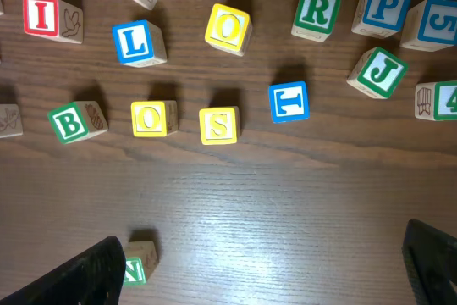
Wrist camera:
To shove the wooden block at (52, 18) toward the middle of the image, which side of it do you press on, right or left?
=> left
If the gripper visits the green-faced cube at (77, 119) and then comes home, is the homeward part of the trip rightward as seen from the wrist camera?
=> yes
